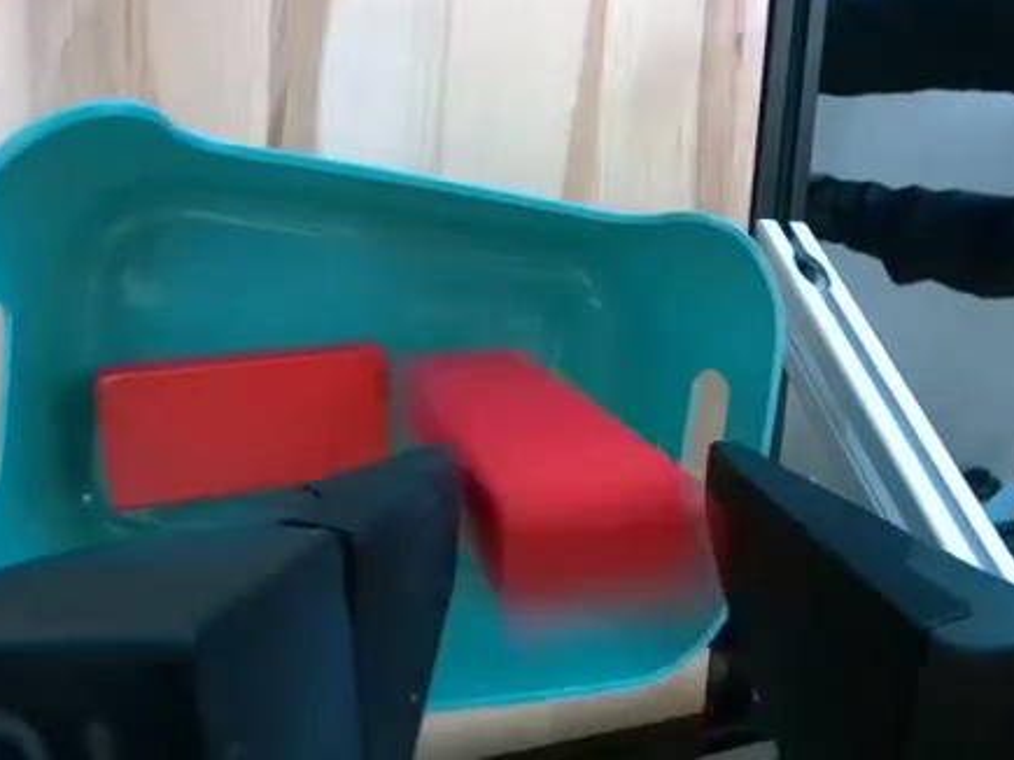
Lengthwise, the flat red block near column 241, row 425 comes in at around six centimetres.
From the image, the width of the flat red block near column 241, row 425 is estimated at three centimetres.
